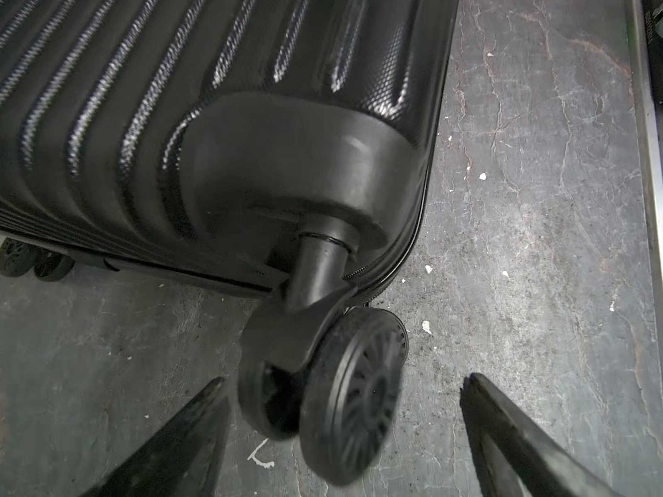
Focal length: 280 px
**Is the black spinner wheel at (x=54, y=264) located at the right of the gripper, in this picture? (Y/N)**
N.

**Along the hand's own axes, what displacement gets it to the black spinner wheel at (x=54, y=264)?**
Left: 335 mm, down: 79 mm, forward: 210 mm.

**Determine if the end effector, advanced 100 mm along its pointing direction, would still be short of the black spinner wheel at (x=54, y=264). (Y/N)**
Y.

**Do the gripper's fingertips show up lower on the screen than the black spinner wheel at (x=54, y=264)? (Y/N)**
Y.

